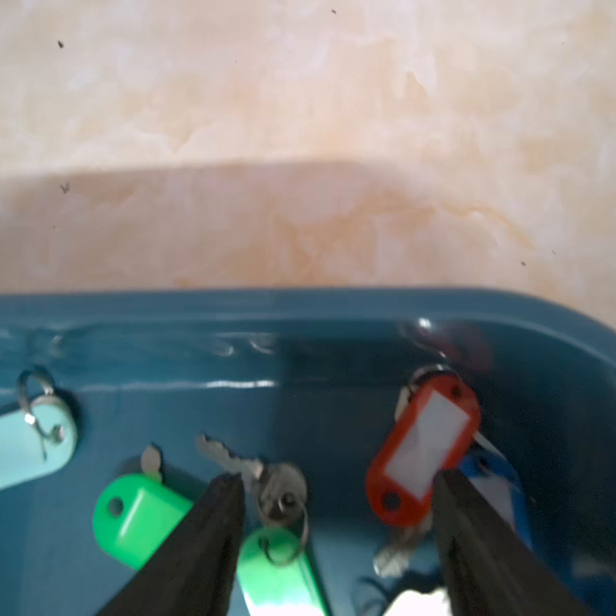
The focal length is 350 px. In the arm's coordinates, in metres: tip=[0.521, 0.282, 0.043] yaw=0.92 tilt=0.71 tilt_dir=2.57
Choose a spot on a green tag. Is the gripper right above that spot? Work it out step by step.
Green tag: pixel (271, 571)
Where the gripper would land: (340, 481)
Gap right in the picture ≈ -0.022 m
Gap up in the picture ≈ -0.024 m
Picture right, in the arm's axes = (cos(yaw), sin(yaw)) = (cos(0.92), sin(0.92)) = (0.606, 0.796)
Picture up, in the arm's axes = (-sin(yaw), cos(yaw)) = (-0.796, 0.606)
Move = gap right × picture right + gap up × picture up = -0.022 × (0.606, 0.796) + (-0.024) × (-0.796, 0.606) = (0.006, -0.032) m
New position = tip + move = (0.521, 0.282) + (0.006, -0.032) = (0.527, 0.250) m
Distance to move = √(0.006² + (-0.032)²) = 0.033 m
Lined up (within 0.02 m)? 0.033 ≥ 0.02, so no
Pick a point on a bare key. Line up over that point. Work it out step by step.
Bare key: pixel (260, 468)
Where the gripper would land: (340, 481)
Gap right in the picture ≈ -0.027 m
Gap up in the picture ≈ 0.003 m
Picture right, in the arm's axes = (cos(yaw), sin(yaw)) = (cos(0.92), sin(0.92)) = (0.606, 0.796)
Picture up, in the arm's axes = (-sin(yaw), cos(yaw)) = (-0.796, 0.606)
Move = gap right × picture right + gap up × picture up = -0.027 × (0.606, 0.796) + 0.003 × (-0.796, 0.606) = (-0.019, -0.020) m
New position = tip + move = (0.521, 0.282) + (-0.019, -0.020) = (0.502, 0.262) m
Distance to move = √((-0.019)² + (-0.020)²) = 0.028 m
Already lined up (within 0.02 m)? 0.028 ≥ 0.02, so no
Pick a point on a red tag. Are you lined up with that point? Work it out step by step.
Red tag: pixel (422, 453)
Where the gripper would land: (340, 481)
Gap right in the picture ≈ 0.027 m
Gap up in the picture ≈ 0.009 m
Picture right, in the arm's axes = (cos(yaw), sin(yaw)) = (cos(0.92), sin(0.92)) = (0.606, 0.796)
Picture up, in the arm's axes = (-sin(yaw), cos(yaw)) = (-0.796, 0.606)
Move = gap right × picture right + gap up × picture up = 0.027 × (0.606, 0.796) + 0.009 × (-0.796, 0.606) = (0.009, 0.027) m
New position = tip + move = (0.521, 0.282) + (0.009, 0.027) = (0.530, 0.309) m
Distance to move = √(0.009² + 0.027²) = 0.028 m
Lined up (within 0.02 m)? 0.028 ≥ 0.02, so no
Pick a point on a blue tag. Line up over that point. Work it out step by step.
Blue tag: pixel (494, 480)
Where the gripper would land: (340, 481)
Gap right in the picture ≈ 0.049 m
Gap up in the picture ≈ 0.002 m
Picture right, in the arm's axes = (cos(yaw), sin(yaw)) = (cos(0.92), sin(0.92)) = (0.606, 0.796)
Picture up, in the arm's axes = (-sin(yaw), cos(yaw)) = (-0.796, 0.606)
Move = gap right × picture right + gap up × picture up = 0.049 × (0.606, 0.796) + 0.002 × (-0.796, 0.606) = (0.028, 0.040) m
New position = tip + move = (0.521, 0.282) + (0.028, 0.040) = (0.549, 0.322) m
Distance to move = √(0.028² + 0.040²) = 0.049 m
Already lined up (within 0.02 m)? 0.049 ≥ 0.02, so no
